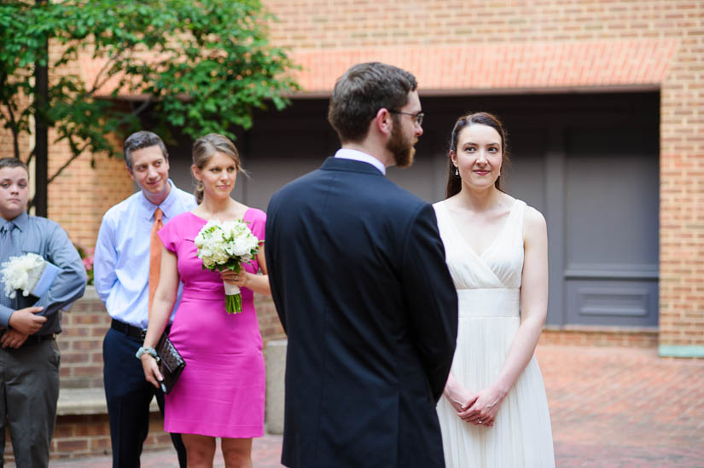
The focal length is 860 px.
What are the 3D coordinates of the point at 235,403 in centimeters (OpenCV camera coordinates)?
(-57, 83, 420)

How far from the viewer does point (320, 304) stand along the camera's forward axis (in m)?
2.50

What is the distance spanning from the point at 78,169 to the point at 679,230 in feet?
26.8

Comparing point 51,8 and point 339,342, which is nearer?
point 339,342

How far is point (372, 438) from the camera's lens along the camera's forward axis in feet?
8.04

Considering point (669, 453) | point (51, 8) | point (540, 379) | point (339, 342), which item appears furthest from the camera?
point (51, 8)

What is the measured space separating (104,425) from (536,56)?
24.8 feet

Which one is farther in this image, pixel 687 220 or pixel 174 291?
pixel 687 220

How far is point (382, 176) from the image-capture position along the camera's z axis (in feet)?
8.46

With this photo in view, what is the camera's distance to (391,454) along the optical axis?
8.06ft

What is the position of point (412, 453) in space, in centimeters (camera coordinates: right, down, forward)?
(18, 64, 249)

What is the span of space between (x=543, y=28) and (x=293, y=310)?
976cm

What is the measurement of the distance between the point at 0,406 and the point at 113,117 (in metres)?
5.98

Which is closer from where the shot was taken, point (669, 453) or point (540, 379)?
point (540, 379)

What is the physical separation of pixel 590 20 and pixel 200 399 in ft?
29.2

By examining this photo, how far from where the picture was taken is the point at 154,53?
1144 centimetres

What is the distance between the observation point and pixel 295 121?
1262 centimetres

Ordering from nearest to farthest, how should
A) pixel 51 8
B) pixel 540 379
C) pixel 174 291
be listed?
pixel 540 379, pixel 174 291, pixel 51 8

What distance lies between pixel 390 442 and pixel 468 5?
1002cm

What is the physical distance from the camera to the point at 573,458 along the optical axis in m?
6.39

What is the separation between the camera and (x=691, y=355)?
10859mm

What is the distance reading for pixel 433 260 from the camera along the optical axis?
8.07 ft

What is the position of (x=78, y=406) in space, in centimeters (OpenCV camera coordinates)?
(-198, 125, 624)
